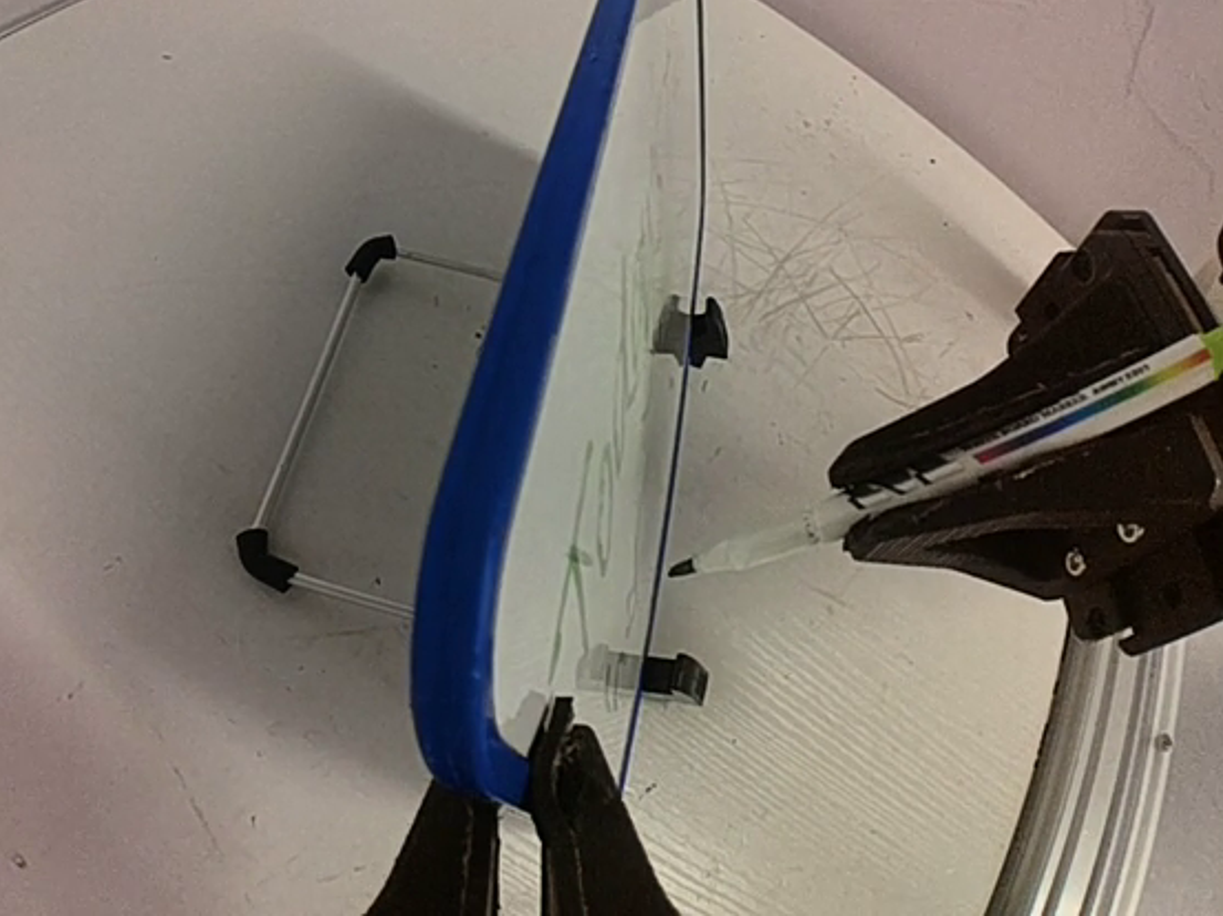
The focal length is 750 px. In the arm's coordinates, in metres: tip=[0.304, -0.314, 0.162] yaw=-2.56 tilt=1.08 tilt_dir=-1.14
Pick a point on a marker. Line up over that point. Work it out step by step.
Marker: pixel (1182, 368)
Going straight down, the gripper lands at: (402, 798)
Gap right in the image ≈ 0.123 m
Gap up in the image ≈ 0.053 m
Image right, in the arm's axes = (cos(yaw), sin(yaw)) = (cos(-2.56), sin(-2.56)) = (-0.836, -0.549)
Image up, in the arm's axes = (-sin(yaw), cos(yaw)) = (0.549, -0.836)
Move = gap right × image right + gap up × image up = 0.123 × (-0.836, -0.549) + 0.053 × (0.549, -0.836) = (-0.074, -0.112) m
New position = tip + move = (0.304, -0.314) + (-0.074, -0.112) = (0.230, -0.426) m
Distance to move = √((-0.074)² + (-0.112)²) = 0.134 m
Lined up to begin with (within 0.02 m)? 0.134 ≥ 0.02, so no
